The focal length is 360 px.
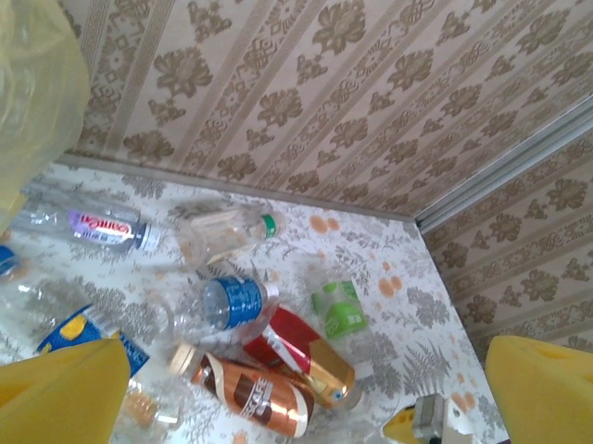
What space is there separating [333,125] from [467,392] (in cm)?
55.0

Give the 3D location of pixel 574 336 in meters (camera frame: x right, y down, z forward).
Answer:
(0.525, 0.218, 0.683)

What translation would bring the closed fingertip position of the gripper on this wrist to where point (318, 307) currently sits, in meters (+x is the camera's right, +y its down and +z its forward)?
(0.026, 0.095, 0.454)

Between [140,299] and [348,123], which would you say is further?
[348,123]

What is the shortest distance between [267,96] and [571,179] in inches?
25.00

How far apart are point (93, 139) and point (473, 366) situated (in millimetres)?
786

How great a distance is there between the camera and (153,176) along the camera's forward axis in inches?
20.98

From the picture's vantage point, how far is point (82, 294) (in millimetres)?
383

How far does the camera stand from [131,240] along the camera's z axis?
0.404 m

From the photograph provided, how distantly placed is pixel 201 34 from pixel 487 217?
73.3cm

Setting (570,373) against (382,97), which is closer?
(570,373)

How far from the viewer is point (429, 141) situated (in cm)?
68.0

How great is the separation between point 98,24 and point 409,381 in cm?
64.9

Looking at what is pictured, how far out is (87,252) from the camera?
0.409 metres

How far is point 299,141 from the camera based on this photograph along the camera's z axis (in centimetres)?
58.6

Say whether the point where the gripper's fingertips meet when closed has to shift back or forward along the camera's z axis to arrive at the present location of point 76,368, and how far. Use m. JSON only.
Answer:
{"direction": "back", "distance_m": 0.019}

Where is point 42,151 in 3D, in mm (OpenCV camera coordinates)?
(-116, -32, 161)

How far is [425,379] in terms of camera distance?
0.625 m

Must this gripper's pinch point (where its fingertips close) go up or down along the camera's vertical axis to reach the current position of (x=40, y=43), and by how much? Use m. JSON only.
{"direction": "up", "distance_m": 0.111}

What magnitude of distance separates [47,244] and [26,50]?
0.309 m

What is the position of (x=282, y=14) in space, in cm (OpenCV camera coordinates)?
(-1.9, -23.0, 39.5)

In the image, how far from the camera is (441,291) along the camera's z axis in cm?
80.5

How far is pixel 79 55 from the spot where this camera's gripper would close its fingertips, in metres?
0.183

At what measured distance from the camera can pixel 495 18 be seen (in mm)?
471

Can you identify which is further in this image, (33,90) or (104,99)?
(104,99)

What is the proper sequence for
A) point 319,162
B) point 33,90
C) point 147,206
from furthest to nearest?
point 319,162 > point 147,206 > point 33,90

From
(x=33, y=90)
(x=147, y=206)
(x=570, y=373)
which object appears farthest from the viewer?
(x=147, y=206)
